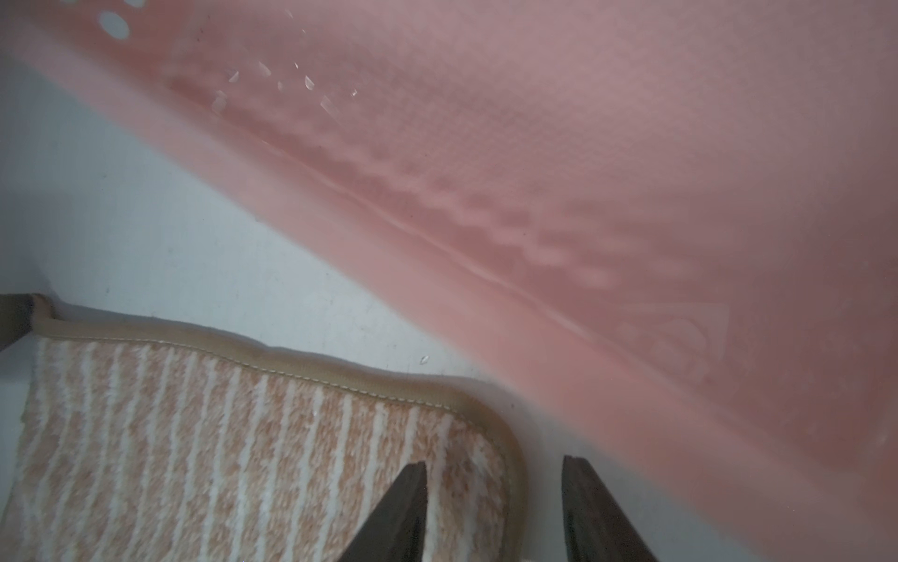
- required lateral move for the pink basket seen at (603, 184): Right
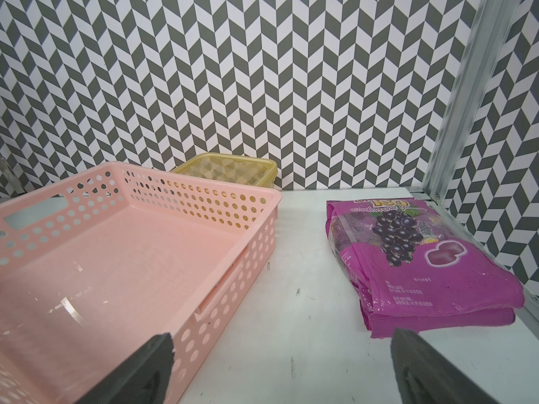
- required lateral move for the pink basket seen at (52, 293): Left
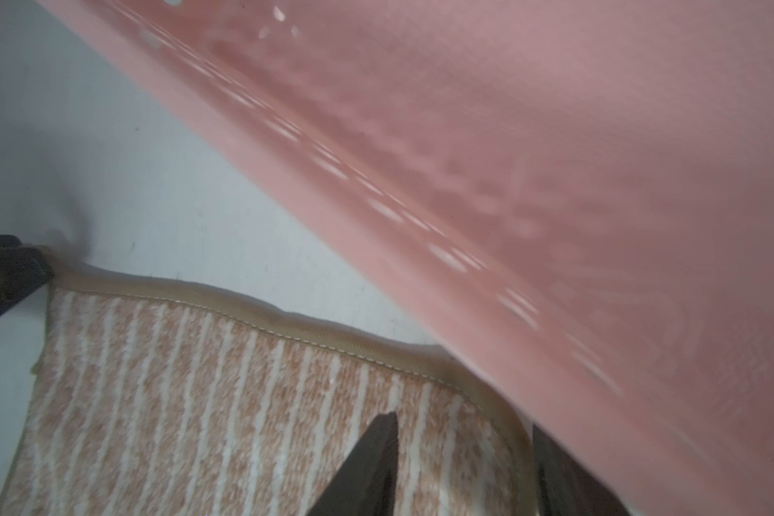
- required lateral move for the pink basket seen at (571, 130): Right
